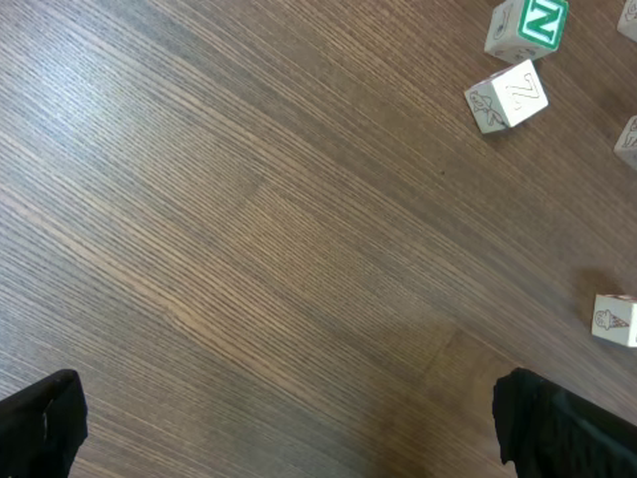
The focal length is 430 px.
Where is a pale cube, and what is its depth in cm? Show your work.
Location: (631, 318)
Edge pixels: (624, 344), (634, 297)
Size in pixels = sqrt((634 - 624)^2 + (344 - 297)^2) = 48 px
Physical size: about 3.2 cm
Distance from the camera = focal length * physical size / size in pixels = 430 * 3.2 / 48 = 28.7 cm
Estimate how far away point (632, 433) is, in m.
0.064
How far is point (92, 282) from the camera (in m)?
0.240
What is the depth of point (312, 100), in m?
0.257
